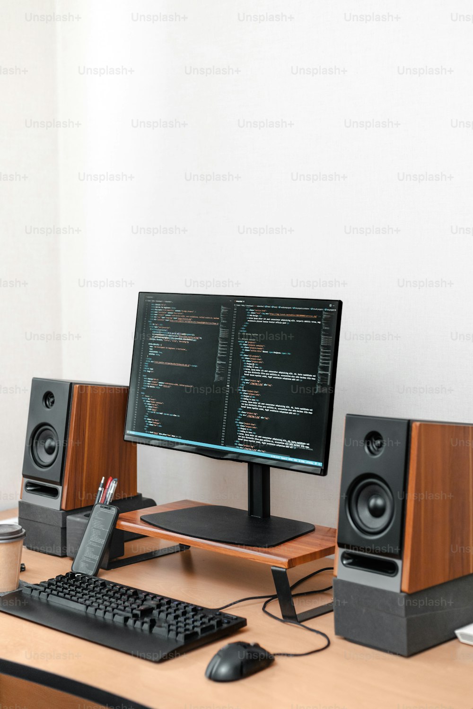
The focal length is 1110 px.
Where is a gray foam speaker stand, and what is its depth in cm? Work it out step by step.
Pixel: (55, 524)
Opposite edges: (25, 530), (154, 504)
Apparent size = √((154 - 25)² + (530 - 504)²) = 132 px
Actual size ≈ 26.3 cm
Depth = focal length · actual size / apparent size = 1110 · 26.3 / 132 = 221.2 cm
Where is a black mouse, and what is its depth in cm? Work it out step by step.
Pixel: (237, 661)
Opposite edges: (205, 670), (270, 653)
Apparent size = √((270 - 205)² + (670 - 653)²) = 67 px
Actual size ≈ 10.0 cm
Depth = focal length · actual size / apparent size = 1110 · 10.0 / 67 = 165.7 cm
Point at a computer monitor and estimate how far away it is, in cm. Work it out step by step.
Pixel: (235, 397)
Opposite edges: (221, 295), (254, 546)
Apparent size = √((254 - 221)² + (546 - 295)²) = 253 px
Actual size ≈ 47.3 cm
Depth = focal length · actual size / apparent size = 1110 · 47.3 / 253 = 207.5 cm
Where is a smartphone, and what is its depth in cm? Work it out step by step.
Pixel: (95, 540)
Opposite edges: (82, 573), (109, 505)
Apparent size = √((109 - 82)² + (573 - 505)²) = 73 px
Actual size ≈ 13.6 cm
Depth = focal length · actual size / apparent size = 1110 · 13.6 / 73 = 206.8 cm
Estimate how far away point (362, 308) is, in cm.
215.4
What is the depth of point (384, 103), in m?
2.11
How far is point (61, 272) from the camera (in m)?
2.71
